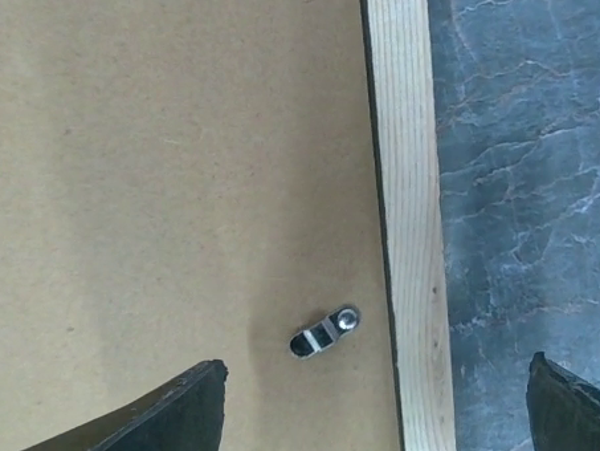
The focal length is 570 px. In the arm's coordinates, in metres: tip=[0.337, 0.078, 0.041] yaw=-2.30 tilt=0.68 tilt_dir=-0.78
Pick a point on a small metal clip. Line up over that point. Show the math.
Small metal clip: at (315, 338)
Where the gripper would land: (373, 342)
Offset right in the image ≈ -0.017 m
Offset up in the image ≈ 0.002 m
Image right, in the arm's axes = (cos(yaw), sin(yaw)) = (cos(-2.30), sin(-2.30)) = (-0.666, -0.746)
Image up, in the arm's axes = (-sin(yaw), cos(yaw)) = (0.746, -0.666)
Move = offset right * image right + offset up * image up = -0.017 * (-0.666, -0.746) + 0.002 * (0.746, -0.666) = (0.013, 0.011) m
Target = tip + move = (0.337, 0.078) + (0.013, 0.011) = (0.350, 0.089) m
Distance to move = sqrt(0.013^2 + 0.011^2) = 0.017 m
Lined up before the move (within 0.02 m)? 0.017 < 0.02, so yes
